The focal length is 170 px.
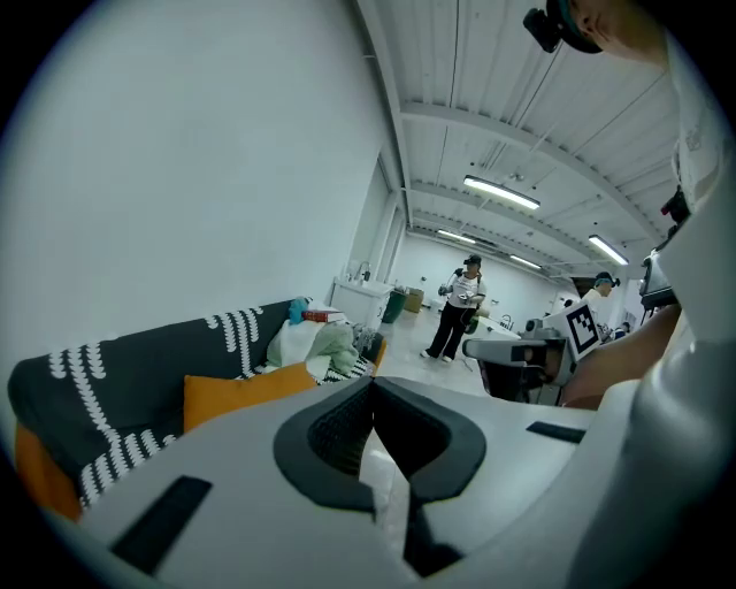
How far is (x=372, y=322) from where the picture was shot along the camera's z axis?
1621mm

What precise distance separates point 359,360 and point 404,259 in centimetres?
421.8

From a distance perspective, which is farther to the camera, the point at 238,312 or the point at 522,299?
the point at 522,299

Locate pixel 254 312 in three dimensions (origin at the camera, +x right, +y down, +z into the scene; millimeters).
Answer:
(-566, 90, 772)

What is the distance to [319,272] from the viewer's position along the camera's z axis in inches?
52.83

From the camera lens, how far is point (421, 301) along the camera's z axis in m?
4.362

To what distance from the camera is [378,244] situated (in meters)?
3.119

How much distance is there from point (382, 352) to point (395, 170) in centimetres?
262.1

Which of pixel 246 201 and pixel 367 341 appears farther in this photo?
pixel 367 341

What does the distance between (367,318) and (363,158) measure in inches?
59.42

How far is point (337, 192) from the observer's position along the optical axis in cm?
120.7

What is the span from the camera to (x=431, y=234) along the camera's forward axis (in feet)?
14.997

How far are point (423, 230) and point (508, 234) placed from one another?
2.237 meters

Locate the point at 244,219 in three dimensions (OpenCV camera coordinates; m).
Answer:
(-0.523, -0.317, 0.608)

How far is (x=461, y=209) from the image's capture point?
3355 millimetres

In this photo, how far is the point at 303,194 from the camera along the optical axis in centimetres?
88.7

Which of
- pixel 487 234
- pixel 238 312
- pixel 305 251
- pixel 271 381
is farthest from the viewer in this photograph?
pixel 487 234

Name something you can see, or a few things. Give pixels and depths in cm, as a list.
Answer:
- orange pillow [242, 391]: 45.7 cm
